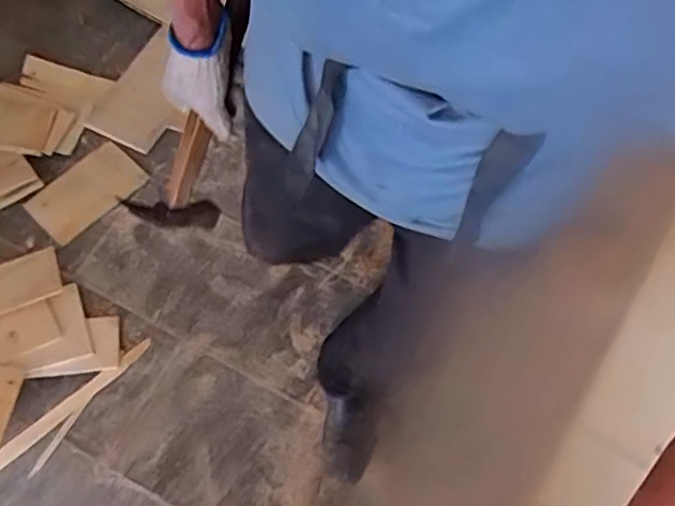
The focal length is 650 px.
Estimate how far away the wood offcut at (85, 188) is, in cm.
150.4
